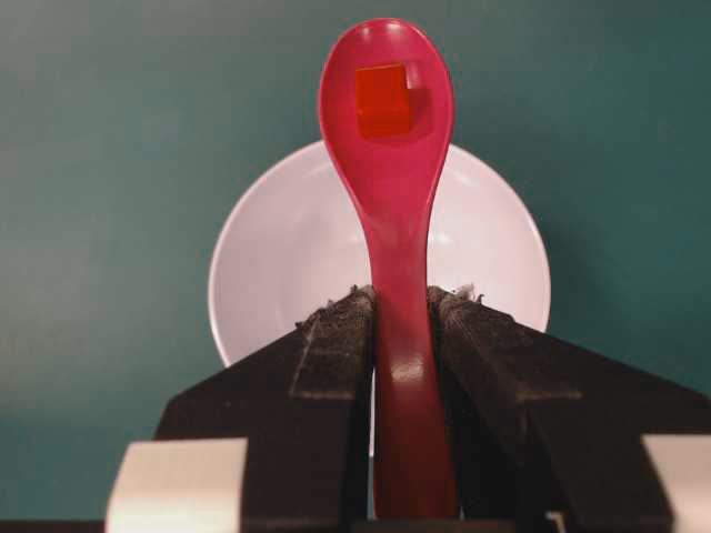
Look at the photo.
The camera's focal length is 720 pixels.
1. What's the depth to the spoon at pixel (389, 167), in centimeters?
16.3 centimeters
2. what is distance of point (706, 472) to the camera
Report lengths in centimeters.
7.2 centimeters
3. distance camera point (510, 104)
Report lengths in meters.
0.419 meters
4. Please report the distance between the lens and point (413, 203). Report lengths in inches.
6.3 inches
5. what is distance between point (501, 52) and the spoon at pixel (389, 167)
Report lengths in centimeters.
30.1 centimeters
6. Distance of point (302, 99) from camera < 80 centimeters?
yes
